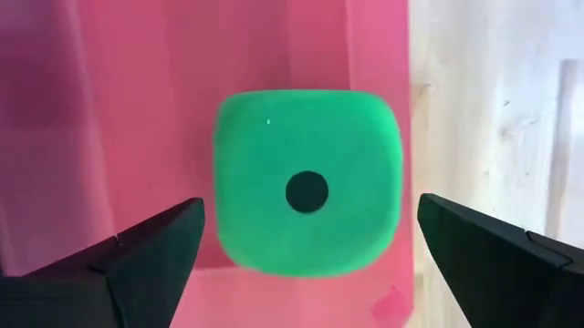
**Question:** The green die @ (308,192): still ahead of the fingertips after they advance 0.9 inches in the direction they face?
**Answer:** No

